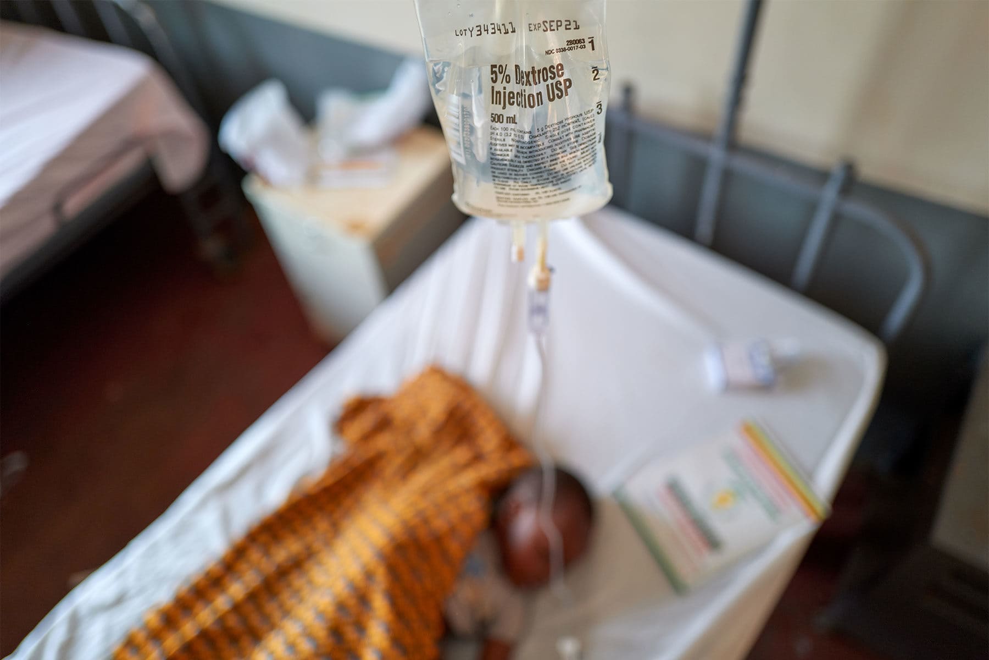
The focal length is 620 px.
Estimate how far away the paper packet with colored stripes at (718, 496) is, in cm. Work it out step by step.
Endpoints: (643, 545), (795, 464)
Physical span: about 29.2 cm
Span in pixels = sqrt((795 - 643)^2 + (545 - 464)^2) = 172 px
Distance from the camera = focal length * physical span / span in pixels = 620 * 29.2 / 172 = 105.3 cm
